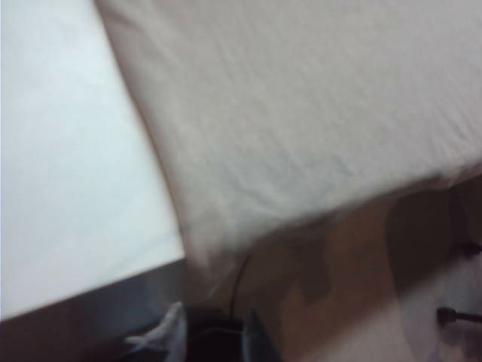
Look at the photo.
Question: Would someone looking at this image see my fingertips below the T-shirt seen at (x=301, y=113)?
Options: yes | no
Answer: yes

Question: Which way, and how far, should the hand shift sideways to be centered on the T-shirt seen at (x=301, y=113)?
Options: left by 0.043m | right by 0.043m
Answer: right by 0.043m

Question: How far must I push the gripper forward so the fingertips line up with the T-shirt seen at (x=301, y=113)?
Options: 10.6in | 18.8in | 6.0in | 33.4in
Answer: 6.0in

